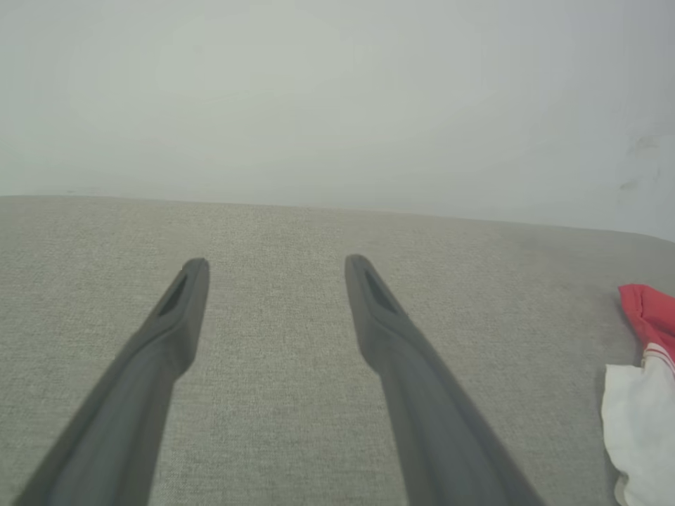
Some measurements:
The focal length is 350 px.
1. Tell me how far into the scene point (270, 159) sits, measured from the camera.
Around 59.7 cm.
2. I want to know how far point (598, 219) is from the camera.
Around 78.8 cm.
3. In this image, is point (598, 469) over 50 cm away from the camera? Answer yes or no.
No.
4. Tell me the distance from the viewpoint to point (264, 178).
Around 61.3 cm.
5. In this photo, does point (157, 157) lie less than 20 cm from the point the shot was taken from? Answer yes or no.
No.
